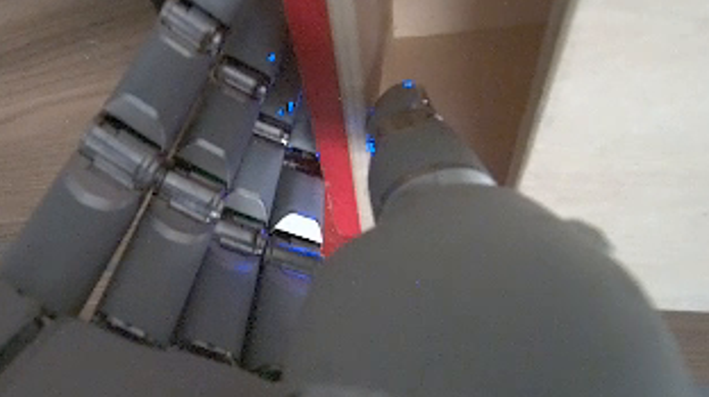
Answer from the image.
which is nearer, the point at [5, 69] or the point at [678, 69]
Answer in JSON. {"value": "point at [678, 69]"}
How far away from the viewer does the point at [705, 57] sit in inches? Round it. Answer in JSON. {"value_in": 4}
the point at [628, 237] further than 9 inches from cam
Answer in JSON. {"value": false}
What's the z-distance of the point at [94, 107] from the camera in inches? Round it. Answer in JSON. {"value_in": 11}
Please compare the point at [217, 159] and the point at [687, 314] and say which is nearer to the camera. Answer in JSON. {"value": "point at [217, 159]"}
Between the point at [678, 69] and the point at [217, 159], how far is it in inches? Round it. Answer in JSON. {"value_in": 4}
